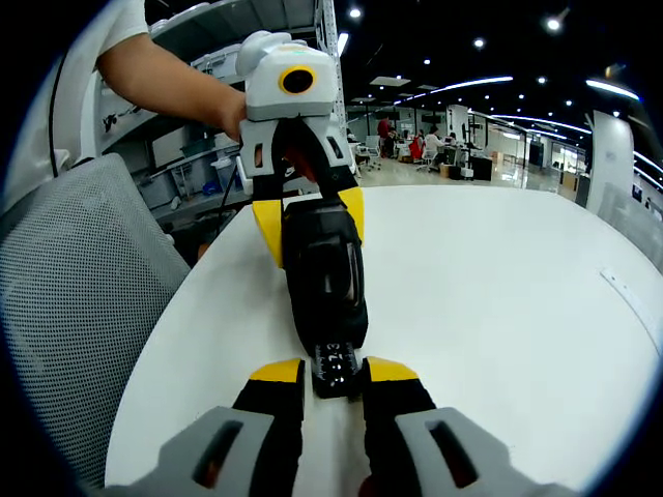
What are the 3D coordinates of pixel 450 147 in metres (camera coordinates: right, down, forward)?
(2.205, -2.103, 3.450)

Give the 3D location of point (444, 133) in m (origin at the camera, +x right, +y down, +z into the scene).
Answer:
(2.905, -3.291, 4.657)

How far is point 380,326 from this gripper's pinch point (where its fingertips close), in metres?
0.038

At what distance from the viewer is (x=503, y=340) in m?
0.116

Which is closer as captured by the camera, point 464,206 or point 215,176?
point 464,206

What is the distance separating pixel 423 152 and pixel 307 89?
4.772 metres

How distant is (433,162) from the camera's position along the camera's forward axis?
149.51 inches

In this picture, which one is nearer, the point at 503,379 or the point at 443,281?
the point at 503,379

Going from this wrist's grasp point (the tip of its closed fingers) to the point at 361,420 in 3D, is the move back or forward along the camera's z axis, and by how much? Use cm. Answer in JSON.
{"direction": "back", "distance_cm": 3.4}

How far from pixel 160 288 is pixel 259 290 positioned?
0.129 meters

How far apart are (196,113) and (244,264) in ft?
0.672

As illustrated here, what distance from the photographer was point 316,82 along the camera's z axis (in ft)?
0.414

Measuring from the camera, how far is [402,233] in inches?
10.83

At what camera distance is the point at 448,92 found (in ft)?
13.491

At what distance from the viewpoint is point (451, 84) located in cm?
354.9

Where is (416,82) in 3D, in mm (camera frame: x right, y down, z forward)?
(1982, -4269, 3840)

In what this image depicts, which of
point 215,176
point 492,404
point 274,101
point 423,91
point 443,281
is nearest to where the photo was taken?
point 492,404

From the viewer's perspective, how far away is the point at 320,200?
0.139m

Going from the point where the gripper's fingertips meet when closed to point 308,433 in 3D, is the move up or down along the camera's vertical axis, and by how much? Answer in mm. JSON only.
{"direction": "down", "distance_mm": 31}

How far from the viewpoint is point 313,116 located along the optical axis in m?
0.158

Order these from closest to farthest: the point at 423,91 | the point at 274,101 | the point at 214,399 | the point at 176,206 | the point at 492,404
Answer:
the point at 492,404 < the point at 214,399 < the point at 274,101 < the point at 176,206 < the point at 423,91

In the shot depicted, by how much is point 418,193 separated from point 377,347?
15.39 inches

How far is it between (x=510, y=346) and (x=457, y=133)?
20.255 feet

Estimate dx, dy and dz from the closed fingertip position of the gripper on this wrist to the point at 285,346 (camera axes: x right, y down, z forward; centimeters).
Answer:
(-3.9, 0.1, 1.5)

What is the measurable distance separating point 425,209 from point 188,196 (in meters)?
1.262

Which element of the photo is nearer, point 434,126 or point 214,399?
point 214,399

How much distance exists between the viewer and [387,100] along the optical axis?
4772 mm
